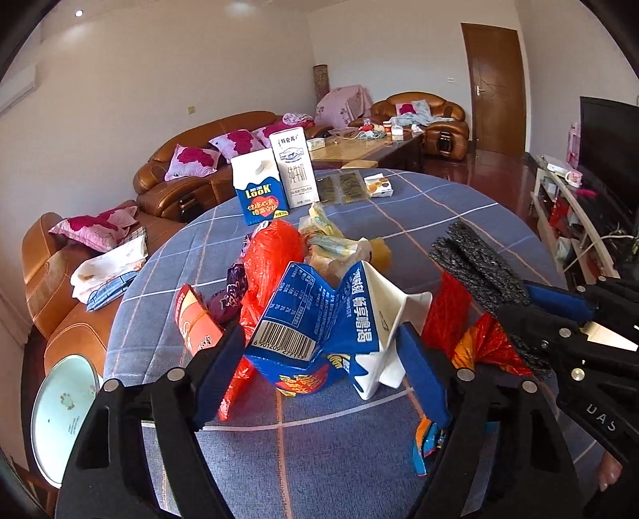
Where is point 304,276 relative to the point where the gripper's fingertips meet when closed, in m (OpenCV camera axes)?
(-0.009, -0.026, 0.011)

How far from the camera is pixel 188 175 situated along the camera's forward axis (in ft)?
5.912

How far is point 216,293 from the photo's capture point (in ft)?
0.811

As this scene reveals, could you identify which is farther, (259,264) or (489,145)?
(489,145)

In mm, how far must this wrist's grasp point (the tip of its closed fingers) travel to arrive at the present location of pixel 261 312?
38

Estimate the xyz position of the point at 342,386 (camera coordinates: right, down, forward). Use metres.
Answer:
(0.015, 0.086, 0.156)

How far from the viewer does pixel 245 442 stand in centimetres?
12.2

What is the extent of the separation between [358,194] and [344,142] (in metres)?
1.462

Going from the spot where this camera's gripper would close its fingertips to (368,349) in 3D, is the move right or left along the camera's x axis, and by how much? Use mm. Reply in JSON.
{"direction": "right", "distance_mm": 22}

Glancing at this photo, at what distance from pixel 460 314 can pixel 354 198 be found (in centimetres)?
27.6

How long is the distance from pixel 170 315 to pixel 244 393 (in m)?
0.140

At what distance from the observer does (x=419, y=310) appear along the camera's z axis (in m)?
0.118

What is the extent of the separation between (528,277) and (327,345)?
0.712 ft

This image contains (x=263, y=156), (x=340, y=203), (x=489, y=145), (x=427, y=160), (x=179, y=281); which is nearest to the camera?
(x=179, y=281)

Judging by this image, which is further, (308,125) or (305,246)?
(308,125)

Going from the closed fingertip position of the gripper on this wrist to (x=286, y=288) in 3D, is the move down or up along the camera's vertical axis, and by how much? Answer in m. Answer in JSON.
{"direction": "up", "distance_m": 0.020}

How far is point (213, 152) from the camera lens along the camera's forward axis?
205.4cm

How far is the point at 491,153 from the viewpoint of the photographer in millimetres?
2913

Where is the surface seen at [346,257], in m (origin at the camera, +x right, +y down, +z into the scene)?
(0.018, -0.003, 0.174)

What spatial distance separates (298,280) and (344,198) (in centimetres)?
28.9

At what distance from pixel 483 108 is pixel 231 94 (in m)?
3.591

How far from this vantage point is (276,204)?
0.379 meters

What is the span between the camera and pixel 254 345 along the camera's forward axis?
11.1cm

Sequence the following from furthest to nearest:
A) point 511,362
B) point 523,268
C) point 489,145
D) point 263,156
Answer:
point 489,145 → point 263,156 → point 523,268 → point 511,362

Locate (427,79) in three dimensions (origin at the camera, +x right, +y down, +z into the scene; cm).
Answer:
(159.5, -270.2, 263.6)

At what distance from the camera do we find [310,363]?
4.58 inches

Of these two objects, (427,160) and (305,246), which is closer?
(305,246)
